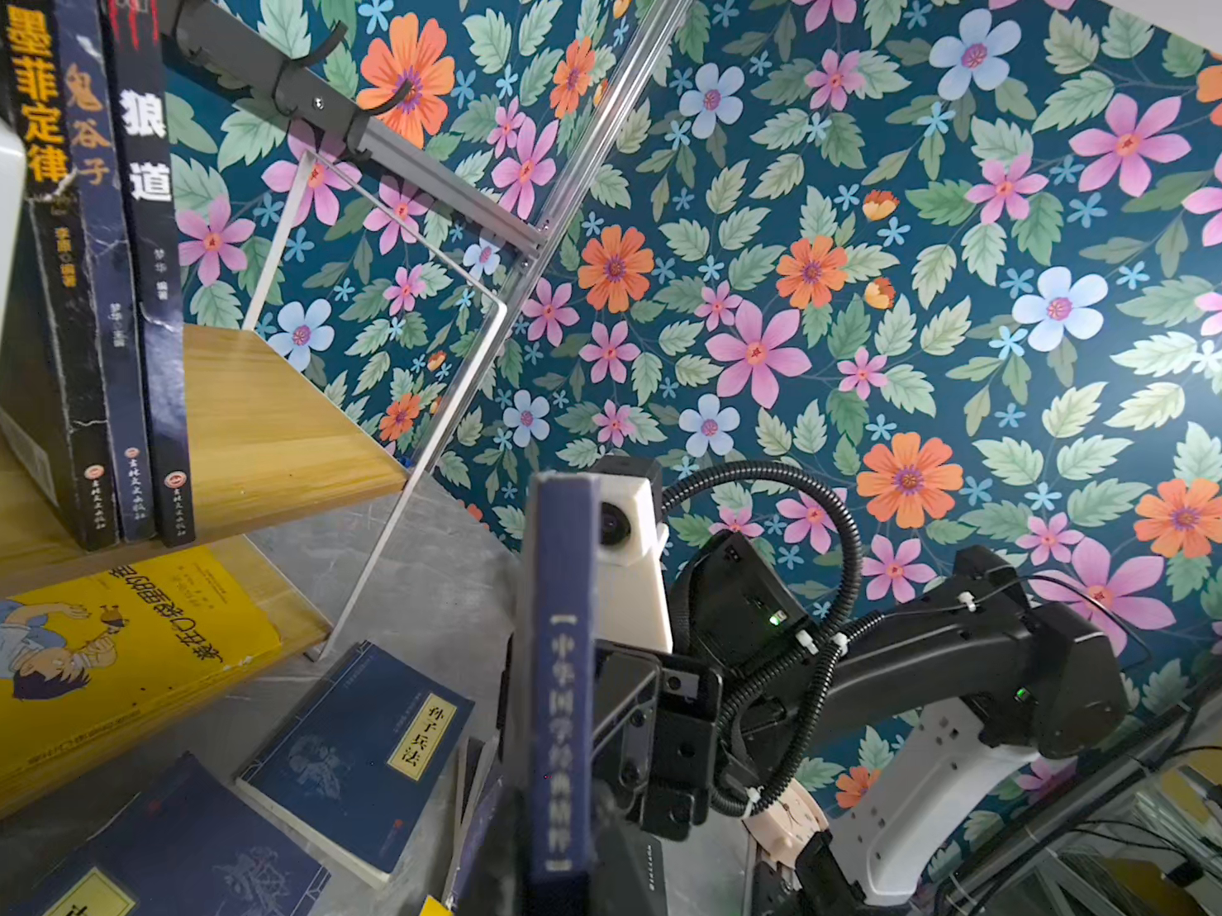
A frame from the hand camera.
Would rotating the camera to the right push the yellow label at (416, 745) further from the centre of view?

Yes.

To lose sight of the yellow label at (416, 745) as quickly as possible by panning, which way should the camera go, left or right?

Right.

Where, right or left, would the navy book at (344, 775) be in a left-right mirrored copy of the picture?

Right.

